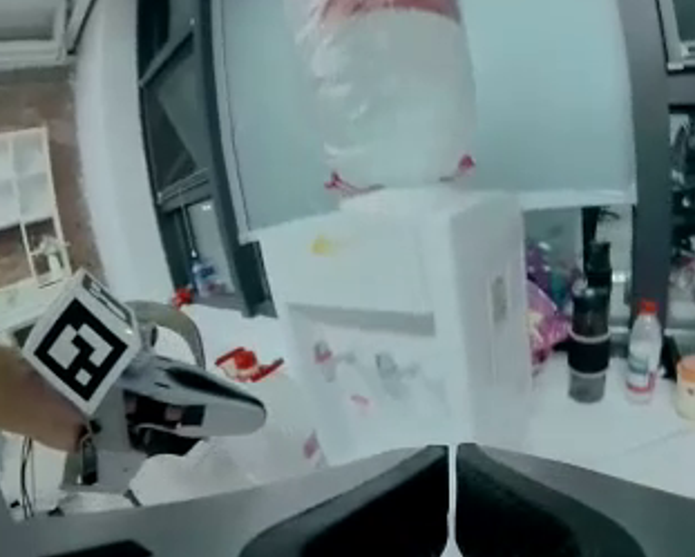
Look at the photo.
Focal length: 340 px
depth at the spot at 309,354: 50.7cm
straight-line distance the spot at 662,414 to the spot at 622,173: 56.9cm
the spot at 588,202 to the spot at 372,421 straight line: 69.8cm
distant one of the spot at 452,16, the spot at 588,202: The spot at 588,202
